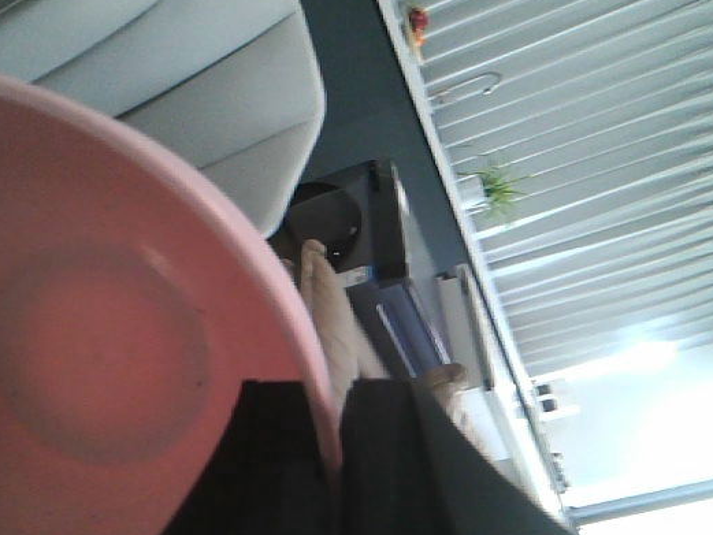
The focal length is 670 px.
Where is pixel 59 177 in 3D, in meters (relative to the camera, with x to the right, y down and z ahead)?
(-0.061, -0.019, 0.136)

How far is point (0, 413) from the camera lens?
0.557ft

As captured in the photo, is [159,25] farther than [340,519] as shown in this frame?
Yes

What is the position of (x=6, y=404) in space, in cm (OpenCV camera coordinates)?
(-8.9, 3.5, 16.9)

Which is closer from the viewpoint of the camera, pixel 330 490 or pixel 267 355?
pixel 330 490

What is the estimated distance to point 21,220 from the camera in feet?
0.48

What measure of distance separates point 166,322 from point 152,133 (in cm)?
94.4

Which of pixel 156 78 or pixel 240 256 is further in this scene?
pixel 156 78

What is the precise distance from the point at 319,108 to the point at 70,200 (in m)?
0.96

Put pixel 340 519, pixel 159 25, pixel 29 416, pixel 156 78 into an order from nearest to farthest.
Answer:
pixel 340 519, pixel 29 416, pixel 159 25, pixel 156 78

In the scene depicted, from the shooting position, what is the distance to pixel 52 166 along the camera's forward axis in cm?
13.3

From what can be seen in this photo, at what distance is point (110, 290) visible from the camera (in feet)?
0.52

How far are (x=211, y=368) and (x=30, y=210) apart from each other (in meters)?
0.05

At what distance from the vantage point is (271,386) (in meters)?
0.12

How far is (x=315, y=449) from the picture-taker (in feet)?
0.32

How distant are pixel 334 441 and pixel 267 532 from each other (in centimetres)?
2.4

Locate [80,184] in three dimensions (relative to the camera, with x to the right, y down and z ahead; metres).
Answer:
(-0.057, -0.017, 0.137)

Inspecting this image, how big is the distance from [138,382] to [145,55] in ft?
2.89

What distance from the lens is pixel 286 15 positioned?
3.196ft

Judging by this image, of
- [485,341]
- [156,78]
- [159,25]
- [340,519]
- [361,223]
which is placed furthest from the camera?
[485,341]

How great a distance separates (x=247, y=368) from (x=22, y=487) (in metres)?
0.07

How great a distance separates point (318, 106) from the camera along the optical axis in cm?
106.3

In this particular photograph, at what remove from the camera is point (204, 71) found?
100.9cm
